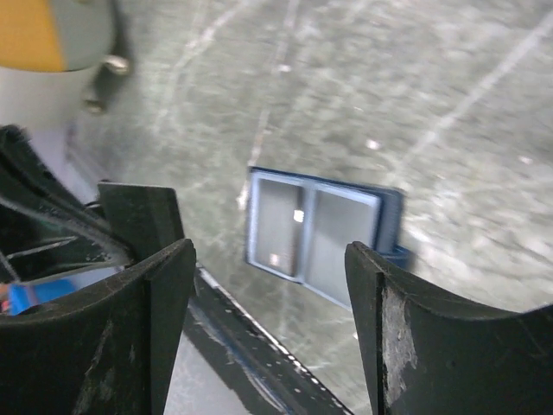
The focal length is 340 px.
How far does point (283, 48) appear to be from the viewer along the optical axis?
0.30 meters

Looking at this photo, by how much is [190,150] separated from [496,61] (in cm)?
32.6

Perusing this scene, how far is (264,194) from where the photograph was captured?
0.33m

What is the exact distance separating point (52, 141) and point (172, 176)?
0.42m

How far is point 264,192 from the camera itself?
32.7 centimetres

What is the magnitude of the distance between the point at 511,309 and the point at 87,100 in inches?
25.17

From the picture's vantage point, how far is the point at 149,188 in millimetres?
197

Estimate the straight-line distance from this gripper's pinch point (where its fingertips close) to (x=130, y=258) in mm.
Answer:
124

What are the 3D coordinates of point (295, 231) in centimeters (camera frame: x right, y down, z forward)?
(1.1, 2.4, 30.6)

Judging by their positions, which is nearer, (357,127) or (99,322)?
(99,322)

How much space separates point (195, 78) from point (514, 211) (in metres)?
0.34

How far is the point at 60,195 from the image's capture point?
0.22m

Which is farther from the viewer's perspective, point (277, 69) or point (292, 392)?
point (292, 392)

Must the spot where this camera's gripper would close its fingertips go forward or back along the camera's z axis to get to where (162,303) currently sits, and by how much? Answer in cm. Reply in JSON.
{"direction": "back", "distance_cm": 4.3}

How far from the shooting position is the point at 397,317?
0.08m

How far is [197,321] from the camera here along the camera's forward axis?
0.45 meters

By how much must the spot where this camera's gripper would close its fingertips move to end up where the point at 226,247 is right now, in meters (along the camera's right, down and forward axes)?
(-0.062, 0.033, 0.245)

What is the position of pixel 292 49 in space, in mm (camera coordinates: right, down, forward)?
(8, -137, 298)

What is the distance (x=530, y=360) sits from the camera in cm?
4.4

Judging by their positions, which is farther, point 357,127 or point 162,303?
point 357,127

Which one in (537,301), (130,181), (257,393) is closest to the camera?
(537,301)

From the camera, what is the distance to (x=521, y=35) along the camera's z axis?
7.50 inches

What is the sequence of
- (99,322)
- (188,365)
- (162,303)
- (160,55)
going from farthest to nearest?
(188,365) → (160,55) → (162,303) → (99,322)

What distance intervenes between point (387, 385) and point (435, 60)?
20.8cm

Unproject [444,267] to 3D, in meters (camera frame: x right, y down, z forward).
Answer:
(0.112, 0.043, 0.234)

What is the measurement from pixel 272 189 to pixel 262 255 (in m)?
0.07

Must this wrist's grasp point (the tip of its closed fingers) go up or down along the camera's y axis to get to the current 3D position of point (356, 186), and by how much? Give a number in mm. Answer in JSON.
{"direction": "up", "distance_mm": 32}
